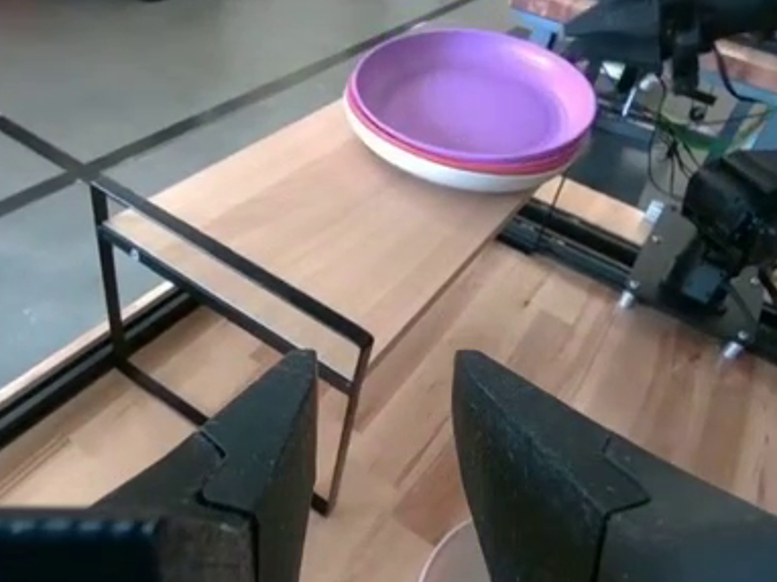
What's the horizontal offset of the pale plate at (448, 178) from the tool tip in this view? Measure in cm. 7.5 centimeters to the right.
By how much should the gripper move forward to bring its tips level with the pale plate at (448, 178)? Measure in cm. 39.6 centimeters.
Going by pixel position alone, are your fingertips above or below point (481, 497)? Above.
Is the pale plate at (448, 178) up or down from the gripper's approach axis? Down.
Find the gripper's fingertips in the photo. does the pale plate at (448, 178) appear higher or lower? Higher.
